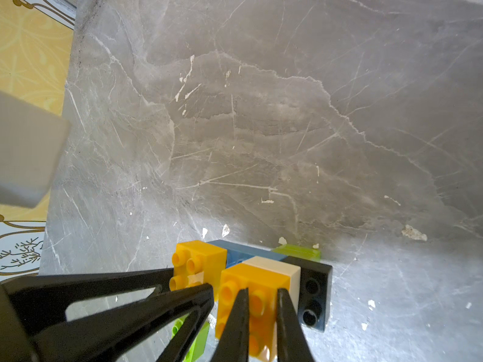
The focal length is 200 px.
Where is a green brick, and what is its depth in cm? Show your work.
Pixel: (299, 250)
Opposite edges: (277, 247), (320, 256)
Apparent span = √((320 − 277)² + (256 − 247)²) = 44 px
Physical span ≈ 3.3 cm
Distance from the camera = focal length × physical span / apparent span = 200 × 3.3 / 44 = 15.0 cm
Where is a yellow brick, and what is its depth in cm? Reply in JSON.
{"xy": [242, 275], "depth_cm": 9.0}
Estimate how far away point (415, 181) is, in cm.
13.7
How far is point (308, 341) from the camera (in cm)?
15.8
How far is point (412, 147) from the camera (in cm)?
13.9
